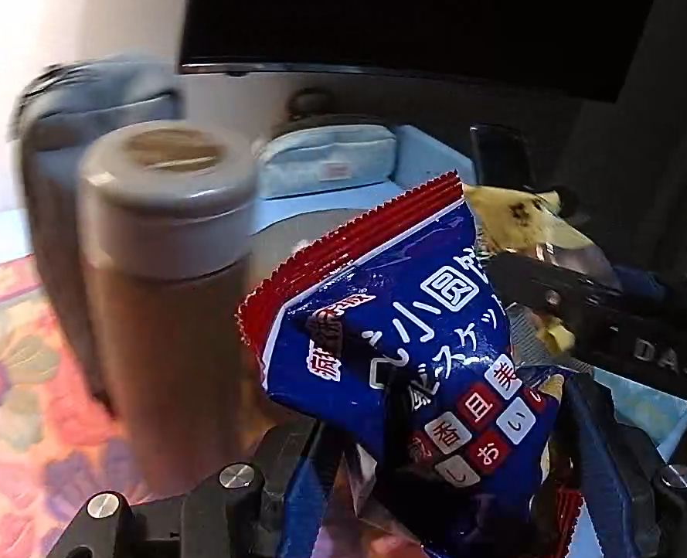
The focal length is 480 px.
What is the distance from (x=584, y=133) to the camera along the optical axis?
41.34 inches

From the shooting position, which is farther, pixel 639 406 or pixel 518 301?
pixel 639 406

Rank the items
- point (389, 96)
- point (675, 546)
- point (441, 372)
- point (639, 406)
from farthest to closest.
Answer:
point (389, 96) → point (639, 406) → point (441, 372) → point (675, 546)

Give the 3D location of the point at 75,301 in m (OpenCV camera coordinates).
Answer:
(-0.141, 0.012, 0.219)

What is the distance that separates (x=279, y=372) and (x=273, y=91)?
0.541 m

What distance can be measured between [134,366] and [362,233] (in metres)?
0.126

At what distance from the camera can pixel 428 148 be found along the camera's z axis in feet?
1.963

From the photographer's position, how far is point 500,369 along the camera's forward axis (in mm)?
92

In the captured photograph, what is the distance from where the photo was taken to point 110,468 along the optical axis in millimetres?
255

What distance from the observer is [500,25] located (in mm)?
564

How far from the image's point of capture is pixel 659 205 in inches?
65.10

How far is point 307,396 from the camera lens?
0.302 feet

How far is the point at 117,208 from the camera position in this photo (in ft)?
0.455

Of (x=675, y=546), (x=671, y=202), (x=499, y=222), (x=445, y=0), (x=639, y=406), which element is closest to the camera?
(x=675, y=546)

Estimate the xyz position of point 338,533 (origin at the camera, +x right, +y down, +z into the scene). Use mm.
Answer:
(-9, 148, 251)

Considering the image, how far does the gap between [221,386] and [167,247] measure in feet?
0.268

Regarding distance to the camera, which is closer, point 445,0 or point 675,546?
point 675,546

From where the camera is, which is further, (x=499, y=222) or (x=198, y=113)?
(x=198, y=113)

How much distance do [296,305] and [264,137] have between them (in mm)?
490

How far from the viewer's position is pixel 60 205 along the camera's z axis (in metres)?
0.185

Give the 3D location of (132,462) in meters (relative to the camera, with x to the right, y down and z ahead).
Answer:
(-0.138, 0.113, 0.264)

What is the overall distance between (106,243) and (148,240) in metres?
0.019

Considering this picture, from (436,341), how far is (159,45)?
0.497 m
